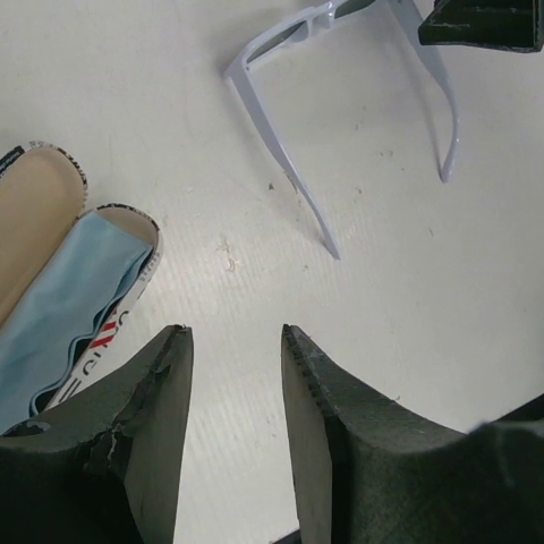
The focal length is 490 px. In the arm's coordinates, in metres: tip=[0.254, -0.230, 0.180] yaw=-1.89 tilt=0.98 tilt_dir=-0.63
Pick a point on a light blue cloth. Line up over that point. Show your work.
Light blue cloth: at (84, 280)
Spot straight below the gripper: (136, 322)
Error right in the picture ≈ -0.033 m
Error up in the picture ≈ 0.025 m
Picture right, in the arm's axes = (cos(yaw), sin(yaw)) = (cos(-1.89), sin(-1.89)) = (-0.314, -0.949)
Picture up, in the arm's axes = (-sin(yaw), cos(yaw)) = (0.949, -0.314)
Move = error right × picture right + error up × picture up = -0.033 × (-0.314, -0.949) + 0.025 × (0.949, -0.314) = (0.034, 0.023) m
New position = tip + move = (0.254, -0.230) + (0.034, 0.023) = (0.288, -0.207) m
Distance to move = √(0.034² + 0.023²) = 0.041 m
Lined up before moving (within 0.02 m)? 0.041 ≥ 0.02, so no
